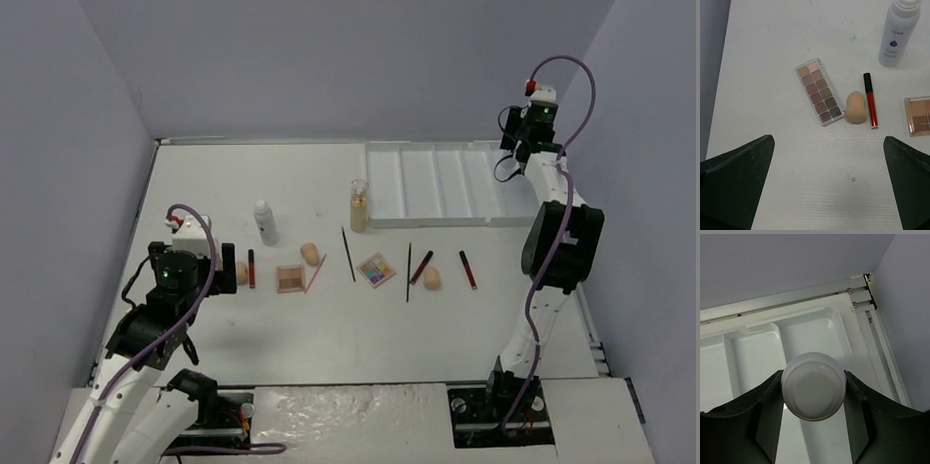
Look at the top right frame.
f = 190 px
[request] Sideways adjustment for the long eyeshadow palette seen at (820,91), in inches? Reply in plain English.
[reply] Around 1.0 inches left.
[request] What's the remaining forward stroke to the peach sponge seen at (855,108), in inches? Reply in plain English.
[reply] 5.1 inches forward.
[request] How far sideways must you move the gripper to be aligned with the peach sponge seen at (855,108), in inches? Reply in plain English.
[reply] Looks like 1.5 inches right.
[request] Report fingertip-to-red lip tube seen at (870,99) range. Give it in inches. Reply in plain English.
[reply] That's about 8.0 inches.
